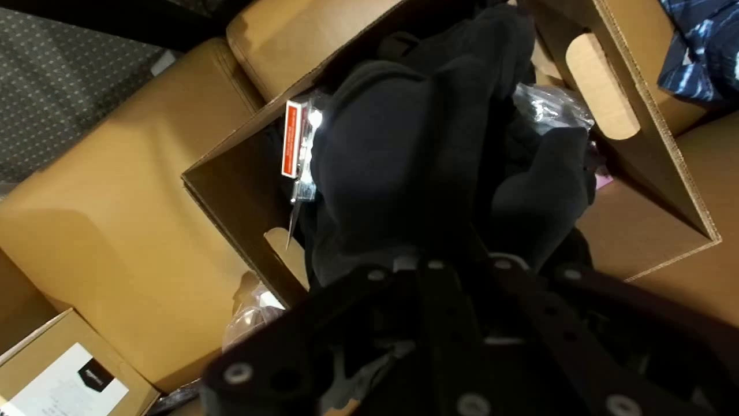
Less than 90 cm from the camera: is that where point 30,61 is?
no

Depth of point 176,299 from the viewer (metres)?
Point 176,299 sits about 0.748 m away.

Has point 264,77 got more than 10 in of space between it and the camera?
yes

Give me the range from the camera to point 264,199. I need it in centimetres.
The camera is 52.1 cm from point 264,199.

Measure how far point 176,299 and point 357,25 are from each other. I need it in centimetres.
approx 55.0 cm

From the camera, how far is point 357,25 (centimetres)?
60.7 cm from the camera.

